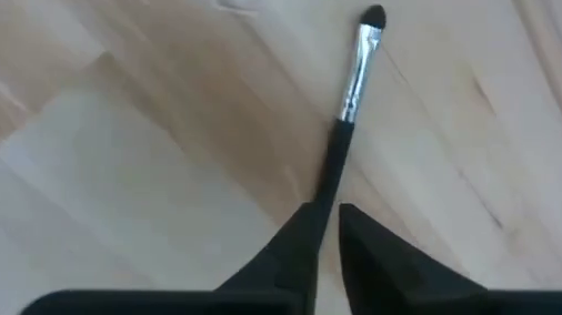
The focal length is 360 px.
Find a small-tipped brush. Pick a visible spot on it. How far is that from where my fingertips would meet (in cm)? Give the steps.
Where the fingertips would meet: pixel (327, 217), depth ≈ 10.9 cm
Small-tipped brush: pixel (353, 84), depth ≈ 11.7 cm
Forward = object depth - fingertip depth = 11.7 - 10.9 = 0.8 cm
Right of the fingertips ≈ 0.9 cm
Down from the fingertips ≈ -4.1 cm
Straight-line distance = √(forward² + right² + down²) = √(0.8² + 0.9² + (-4.1)²) = 4.3 cm
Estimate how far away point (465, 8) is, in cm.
11.9
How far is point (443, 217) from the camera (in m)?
0.139
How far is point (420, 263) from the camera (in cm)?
6.8
